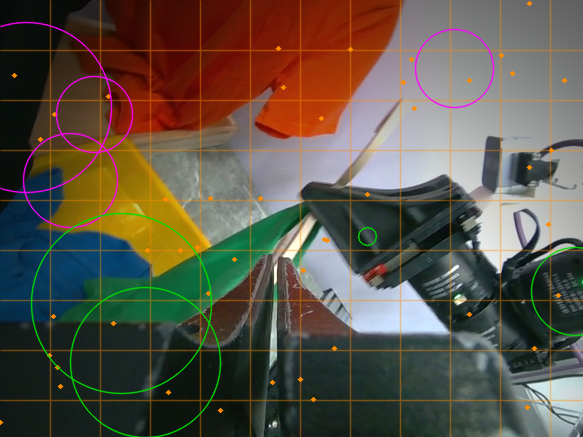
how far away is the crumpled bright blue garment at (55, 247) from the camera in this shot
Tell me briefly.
Estimated at 41.2 cm.
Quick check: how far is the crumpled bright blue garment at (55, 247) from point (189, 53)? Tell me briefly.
Looks like 36.2 cm.
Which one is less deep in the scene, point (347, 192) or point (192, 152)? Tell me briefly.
That's point (347, 192).
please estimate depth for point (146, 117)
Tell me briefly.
Depth: 63.3 cm.
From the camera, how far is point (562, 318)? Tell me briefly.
Roughly 23.9 cm from the viewpoint.
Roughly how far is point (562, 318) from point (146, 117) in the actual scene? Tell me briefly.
About 64.3 cm, straight-line.
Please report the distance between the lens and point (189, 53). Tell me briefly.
About 57.6 cm from the camera.
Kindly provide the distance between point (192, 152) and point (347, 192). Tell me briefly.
I get 50.9 cm.
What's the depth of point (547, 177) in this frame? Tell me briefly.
Its depth is about 24.5 cm.
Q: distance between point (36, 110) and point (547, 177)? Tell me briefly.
About 36.2 cm.
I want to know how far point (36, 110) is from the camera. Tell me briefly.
Roughly 25.0 cm.
